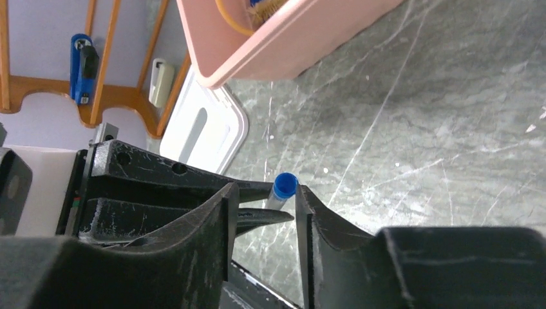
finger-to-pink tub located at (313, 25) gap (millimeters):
183
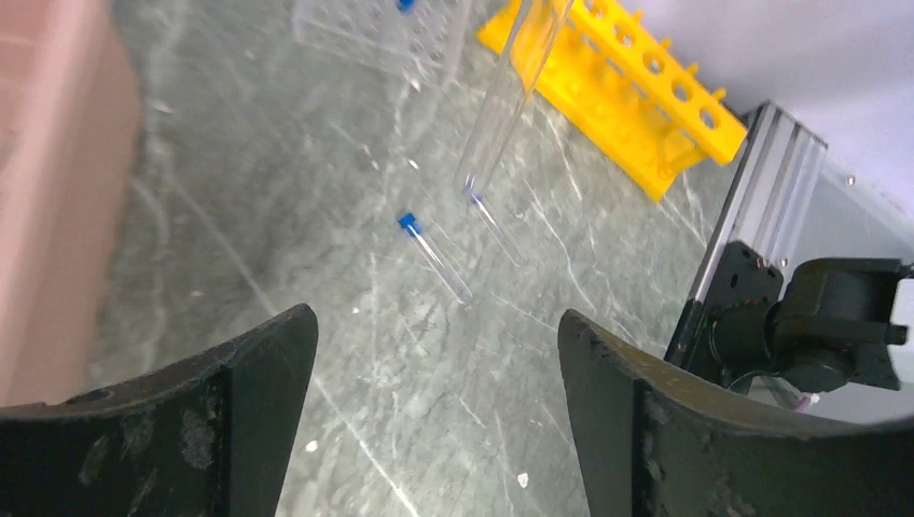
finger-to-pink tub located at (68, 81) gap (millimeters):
187
